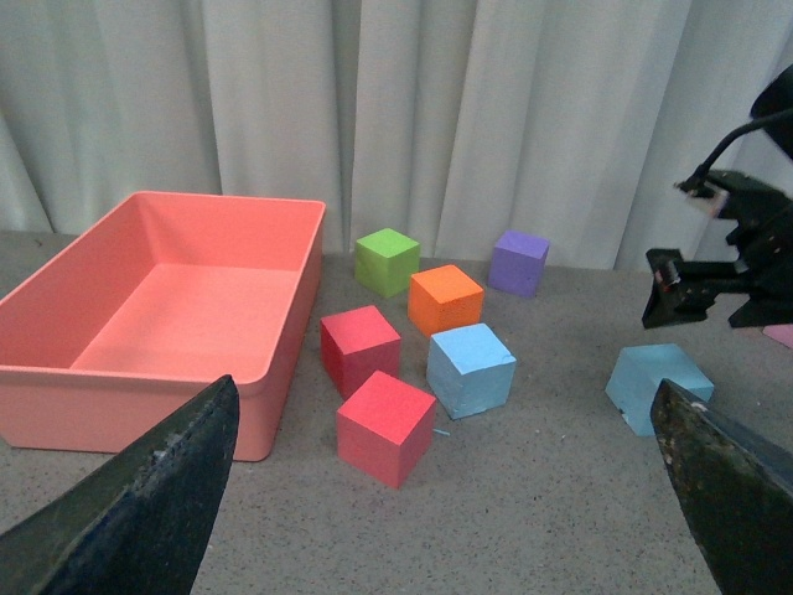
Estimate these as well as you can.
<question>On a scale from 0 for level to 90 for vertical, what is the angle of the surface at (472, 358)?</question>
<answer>about 2°</answer>
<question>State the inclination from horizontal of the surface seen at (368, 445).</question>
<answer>about 88°</answer>
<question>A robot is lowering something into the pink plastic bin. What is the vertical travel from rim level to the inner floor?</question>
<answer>about 9.9 cm</answer>
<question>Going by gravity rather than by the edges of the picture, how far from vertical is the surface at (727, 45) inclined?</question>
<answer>about 1°</answer>
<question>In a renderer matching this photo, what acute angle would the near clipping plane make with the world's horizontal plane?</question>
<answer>about 57°</answer>
